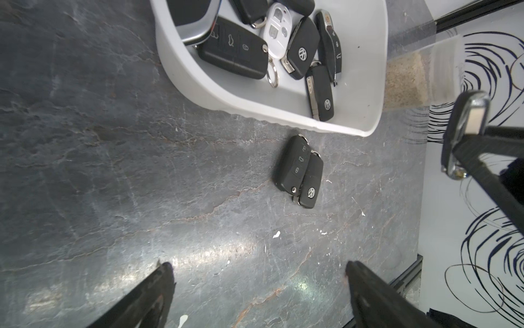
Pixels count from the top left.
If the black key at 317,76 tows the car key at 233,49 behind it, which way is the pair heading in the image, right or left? right
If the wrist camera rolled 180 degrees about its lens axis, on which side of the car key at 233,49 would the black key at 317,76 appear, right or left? left
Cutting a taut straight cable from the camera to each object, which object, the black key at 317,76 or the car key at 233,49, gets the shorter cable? the car key
